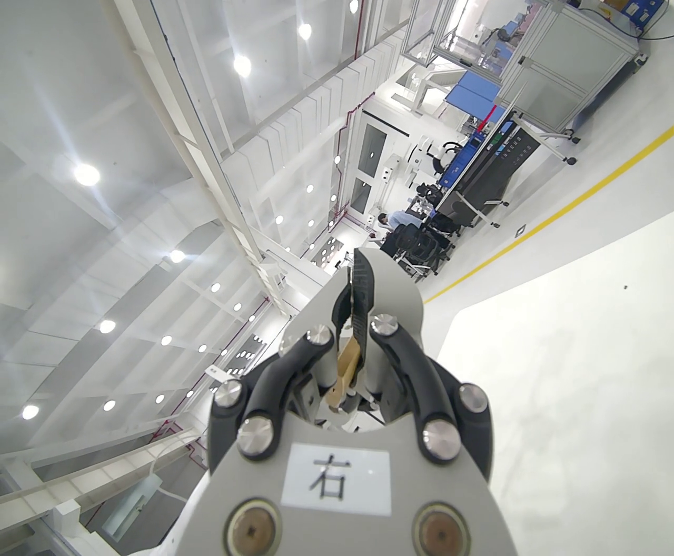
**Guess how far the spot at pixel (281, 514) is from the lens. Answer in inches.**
2.1 in

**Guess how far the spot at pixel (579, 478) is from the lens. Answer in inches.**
7.9 in

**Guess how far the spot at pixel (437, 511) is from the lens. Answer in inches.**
2.1 in

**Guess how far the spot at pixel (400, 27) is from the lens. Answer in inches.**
226.9 in

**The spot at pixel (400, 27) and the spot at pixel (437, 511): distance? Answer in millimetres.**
8258 mm

